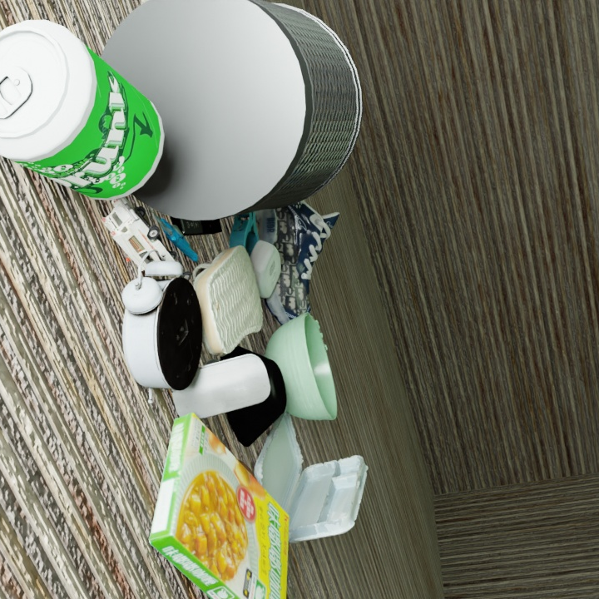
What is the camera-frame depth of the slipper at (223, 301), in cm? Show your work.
Edges: (218, 254), (237, 346)
True size parallel to the image plane ≈ 10.2 cm
Size in pixels = √((237 − 218)² + (346 − 254)²) = 94 px
Focal length ≈ 760 px
Distance = focal length × true size / size in pixels = 760 × 10.2 / 94 = 82.5 cm
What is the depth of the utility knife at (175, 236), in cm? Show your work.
Edges: (158, 216), (195, 262)
True size parallel to the image plane ≈ 5.7 cm
Size in pixels = √((195 − 158)² + (262 − 216)²) = 59 px
Distance = focal length × true size / size in pixels = 760 × 5.7 / 59 = 73.4 cm
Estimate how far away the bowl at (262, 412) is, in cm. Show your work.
Edges: (241, 346), (250, 446)
True size parallel to the image plane ≈ 11.6 cm
Size in pixels = √((250 − 241)² + (446 − 346)²) = 100 px
Distance = focal length × true size / size in pixels = 760 × 11.6 / 100 = 88.2 cm
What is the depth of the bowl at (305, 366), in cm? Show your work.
Edges: (295, 317), (331, 420)
True size parallel to the image plane ≈ 14.9 cm
Size in pixels = √((331 − 295)² + (420 − 317)²) = 109 px
Distance = focal length × true size / size in pixels = 760 × 14.9 / 109 = 103.9 cm
